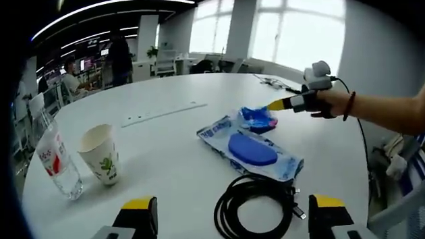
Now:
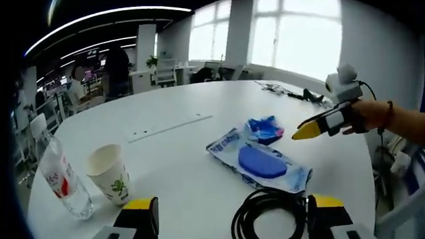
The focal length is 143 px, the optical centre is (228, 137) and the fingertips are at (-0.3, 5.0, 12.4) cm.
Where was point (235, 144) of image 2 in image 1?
[226, 131]
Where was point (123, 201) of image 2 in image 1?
[111, 181]
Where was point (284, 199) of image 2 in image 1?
[271, 187]
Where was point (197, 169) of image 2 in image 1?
[187, 154]
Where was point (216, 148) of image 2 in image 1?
[206, 134]
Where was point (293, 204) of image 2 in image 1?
[280, 192]
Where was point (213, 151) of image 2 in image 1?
[204, 136]
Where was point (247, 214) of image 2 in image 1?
[231, 201]
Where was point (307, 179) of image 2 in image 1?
[297, 169]
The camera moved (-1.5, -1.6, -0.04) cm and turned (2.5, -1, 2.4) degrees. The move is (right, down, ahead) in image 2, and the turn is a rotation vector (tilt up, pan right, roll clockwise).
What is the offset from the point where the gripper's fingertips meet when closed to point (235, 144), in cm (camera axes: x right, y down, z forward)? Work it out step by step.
Same point in image 1: (226, 131)
Lens distortion: small
Without the rotation = (226, 131) rotated by (-2.5, 1, -2.4) degrees = (228, 137)
Shift in x = 228 - 235 = -7 px, too small to triangulate
Estimated depth ≈ 33.1 cm
Right of the camera = (x - centre x) × depth / focal length = (235 - 228) × 33.1 / 143 = 1.6 cm
Down from the camera = (y - centre y) × depth / focal length = (144 - 137) × 33.1 / 143 = 1.6 cm
Offset = (right, down, depth) - fingertips = (1.6, 1.6, 33.1) - (-0.3, 5.0, 12.4) = (1.9, -3.4, 20.7) cm
Is that point where the fingertips would close? no
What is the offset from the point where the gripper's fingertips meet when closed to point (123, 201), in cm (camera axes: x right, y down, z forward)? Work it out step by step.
Same point in image 1: (111, 181)
Lens distortion: too large to triangulate
Estimated depth ≈ 16.2 cm
Right of the camera ≈ -16.6 cm
Down from the camera ≈ 10.0 cm
Offset = (right, down, depth) - fingertips = (-16.6, 10.0, 16.2) - (-0.3, 5.0, 12.4) = (-16.3, 5.0, 3.8) cm
Is that point where the fingertips would close? no
